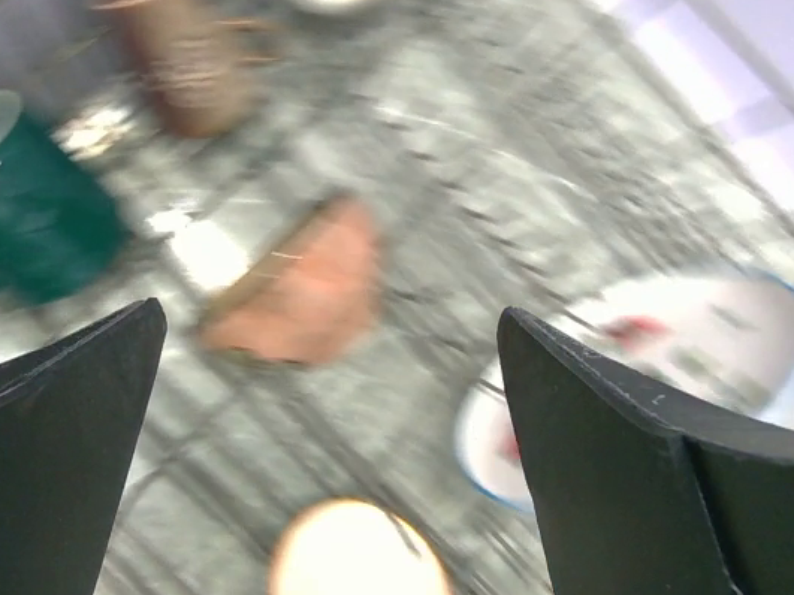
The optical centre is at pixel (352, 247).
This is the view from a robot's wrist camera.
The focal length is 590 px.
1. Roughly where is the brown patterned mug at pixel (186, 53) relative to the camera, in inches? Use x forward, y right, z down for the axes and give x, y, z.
(13.5, -3.8, -4.5)
